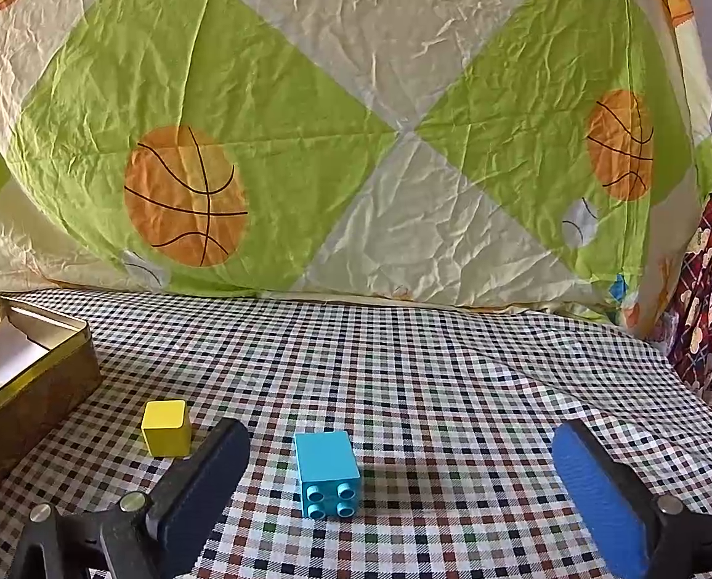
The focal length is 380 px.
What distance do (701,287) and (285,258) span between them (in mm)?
663

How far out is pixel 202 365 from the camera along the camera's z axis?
314 mm

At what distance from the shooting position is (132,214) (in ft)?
1.242

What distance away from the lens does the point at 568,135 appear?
1.284ft

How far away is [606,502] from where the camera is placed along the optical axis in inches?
2.46

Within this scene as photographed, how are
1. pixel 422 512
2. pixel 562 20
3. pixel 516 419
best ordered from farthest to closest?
pixel 562 20 → pixel 516 419 → pixel 422 512

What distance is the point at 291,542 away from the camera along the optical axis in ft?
0.530

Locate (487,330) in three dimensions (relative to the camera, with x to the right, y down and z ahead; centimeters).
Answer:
(15.0, 4.7, 41.4)

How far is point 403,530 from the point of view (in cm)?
17.3

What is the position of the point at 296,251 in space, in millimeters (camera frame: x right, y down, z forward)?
(-66, -42, 416)

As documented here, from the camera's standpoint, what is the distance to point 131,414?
0.238 metres

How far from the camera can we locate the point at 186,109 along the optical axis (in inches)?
13.66

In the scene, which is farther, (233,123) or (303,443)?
(233,123)

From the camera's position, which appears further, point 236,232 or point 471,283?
point 471,283

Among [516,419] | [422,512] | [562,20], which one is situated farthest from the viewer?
[562,20]

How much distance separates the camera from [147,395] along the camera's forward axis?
10.34 inches

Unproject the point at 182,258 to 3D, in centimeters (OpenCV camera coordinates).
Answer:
(-20.1, -3.8, 40.5)

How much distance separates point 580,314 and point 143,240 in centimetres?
57.6

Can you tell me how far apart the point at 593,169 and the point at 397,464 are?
43.0 cm

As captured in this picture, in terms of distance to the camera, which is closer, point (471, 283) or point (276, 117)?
point (276, 117)

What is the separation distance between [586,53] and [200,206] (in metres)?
0.511

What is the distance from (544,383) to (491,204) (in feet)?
0.704
